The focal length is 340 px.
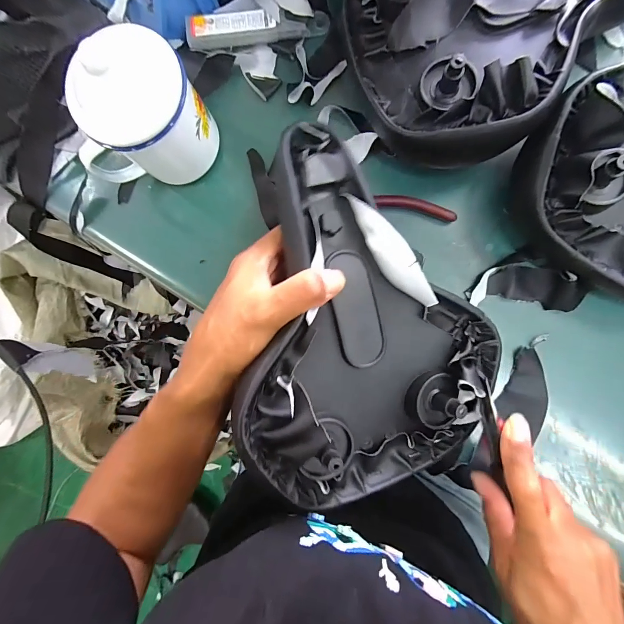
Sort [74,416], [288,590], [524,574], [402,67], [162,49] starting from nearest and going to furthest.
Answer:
[288,590], [524,574], [162,49], [402,67], [74,416]

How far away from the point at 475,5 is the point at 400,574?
0.376m

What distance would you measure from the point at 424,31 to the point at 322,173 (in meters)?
0.149

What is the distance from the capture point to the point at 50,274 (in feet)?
2.153

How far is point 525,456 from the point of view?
20.8 centimetres

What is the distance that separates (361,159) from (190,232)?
7.03 inches

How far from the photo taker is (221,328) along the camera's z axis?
0.194 meters

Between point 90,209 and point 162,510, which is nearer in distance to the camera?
point 162,510

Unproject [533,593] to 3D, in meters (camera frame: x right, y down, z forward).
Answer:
(0.126, 0.160, 0.192)

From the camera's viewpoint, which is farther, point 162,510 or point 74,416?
point 74,416

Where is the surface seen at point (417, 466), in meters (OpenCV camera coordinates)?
(0.078, 0.115, 0.252)

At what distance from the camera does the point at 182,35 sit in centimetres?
30.6

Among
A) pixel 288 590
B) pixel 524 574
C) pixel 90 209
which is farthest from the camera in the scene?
pixel 90 209

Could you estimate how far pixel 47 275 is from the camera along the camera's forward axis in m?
0.659

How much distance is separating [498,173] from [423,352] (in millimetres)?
172

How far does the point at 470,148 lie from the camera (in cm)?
25.0

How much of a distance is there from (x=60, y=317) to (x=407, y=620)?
2.648ft

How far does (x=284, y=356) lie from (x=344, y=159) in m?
0.130

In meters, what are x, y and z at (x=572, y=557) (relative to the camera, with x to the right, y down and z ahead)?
(0.148, 0.140, 0.192)

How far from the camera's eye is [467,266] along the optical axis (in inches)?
11.48

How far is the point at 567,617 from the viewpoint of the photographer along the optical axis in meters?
0.185

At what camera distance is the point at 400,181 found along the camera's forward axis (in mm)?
302
